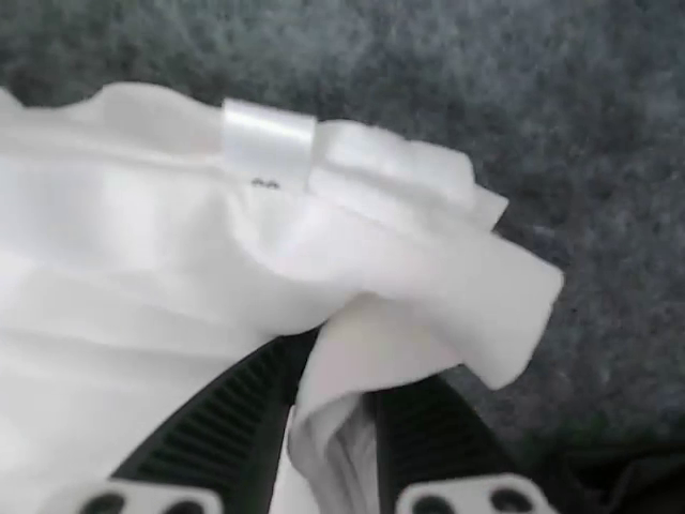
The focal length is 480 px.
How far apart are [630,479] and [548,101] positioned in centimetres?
10.6

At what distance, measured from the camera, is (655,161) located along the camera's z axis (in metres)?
0.110

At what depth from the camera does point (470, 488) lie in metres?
0.074

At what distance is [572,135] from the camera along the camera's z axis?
0.107 metres

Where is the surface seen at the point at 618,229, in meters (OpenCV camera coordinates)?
(0.063, -0.007, 0.115)

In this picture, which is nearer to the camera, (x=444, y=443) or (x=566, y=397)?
(x=444, y=443)

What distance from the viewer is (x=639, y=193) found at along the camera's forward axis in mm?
112

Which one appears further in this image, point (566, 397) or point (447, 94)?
point (566, 397)

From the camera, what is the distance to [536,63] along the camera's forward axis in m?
0.102

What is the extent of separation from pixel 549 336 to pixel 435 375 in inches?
1.35

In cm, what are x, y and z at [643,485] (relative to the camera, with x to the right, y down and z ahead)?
(8.2, 6.4, 13.5)

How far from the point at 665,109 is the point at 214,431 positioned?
0.380ft

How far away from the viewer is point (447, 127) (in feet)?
0.346

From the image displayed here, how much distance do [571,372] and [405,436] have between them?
5.9 centimetres

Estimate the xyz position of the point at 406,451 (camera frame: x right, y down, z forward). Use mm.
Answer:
(10, 35, 88)

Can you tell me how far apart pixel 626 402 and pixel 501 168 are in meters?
0.075

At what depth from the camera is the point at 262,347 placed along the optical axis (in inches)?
4.52

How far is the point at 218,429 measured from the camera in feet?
0.296

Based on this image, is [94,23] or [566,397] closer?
[94,23]

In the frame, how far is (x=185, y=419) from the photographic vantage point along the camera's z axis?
0.091 metres

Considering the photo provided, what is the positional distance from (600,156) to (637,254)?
0.087 ft
